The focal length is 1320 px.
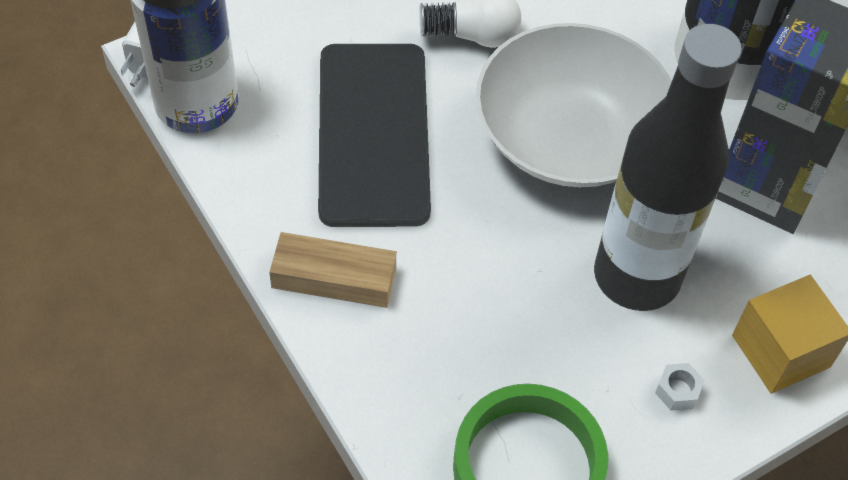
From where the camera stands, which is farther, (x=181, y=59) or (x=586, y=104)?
(x=586, y=104)

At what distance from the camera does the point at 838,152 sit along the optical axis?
0.951 metres

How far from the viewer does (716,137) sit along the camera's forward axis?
0.743 m

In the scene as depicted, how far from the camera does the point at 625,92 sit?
3.134ft

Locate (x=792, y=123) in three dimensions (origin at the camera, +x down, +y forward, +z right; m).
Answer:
(-0.073, 0.830, 0.231)

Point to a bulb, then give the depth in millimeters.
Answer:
(473,20), 964 millimeters

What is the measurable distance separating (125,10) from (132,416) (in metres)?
0.706

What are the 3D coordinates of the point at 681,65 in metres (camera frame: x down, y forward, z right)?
(-0.093, 0.705, 0.137)

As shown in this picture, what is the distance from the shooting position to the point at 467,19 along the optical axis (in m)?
0.965

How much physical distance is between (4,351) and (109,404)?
6.55 inches

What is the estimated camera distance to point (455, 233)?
0.903 metres

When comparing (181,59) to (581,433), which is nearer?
(581,433)

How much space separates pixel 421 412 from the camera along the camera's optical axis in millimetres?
830

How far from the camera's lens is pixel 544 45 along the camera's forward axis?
95.6 centimetres

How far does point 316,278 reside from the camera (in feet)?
2.809

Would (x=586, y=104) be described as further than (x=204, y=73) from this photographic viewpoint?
Yes

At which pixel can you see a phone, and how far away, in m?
(373, 136), 0.935 m

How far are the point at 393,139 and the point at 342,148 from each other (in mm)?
37

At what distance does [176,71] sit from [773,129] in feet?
1.281
